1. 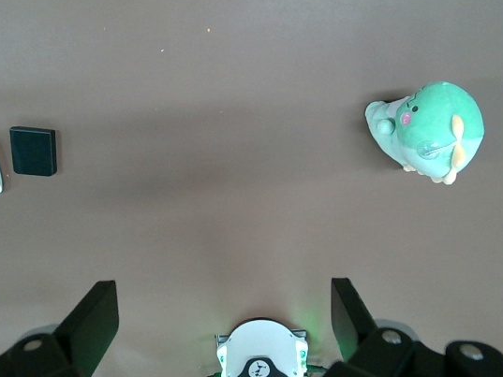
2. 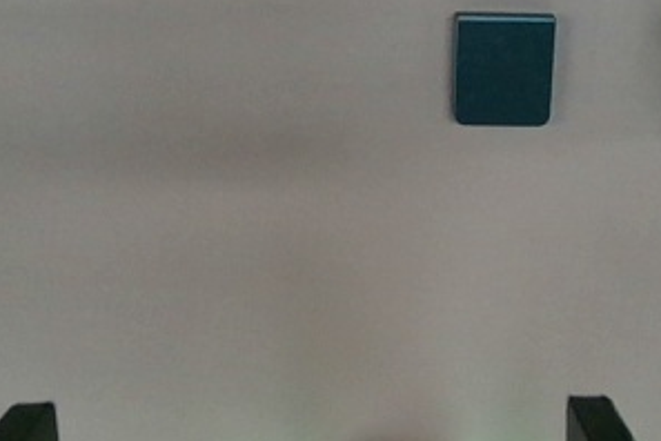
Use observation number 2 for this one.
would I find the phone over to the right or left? Right
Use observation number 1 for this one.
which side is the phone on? Left
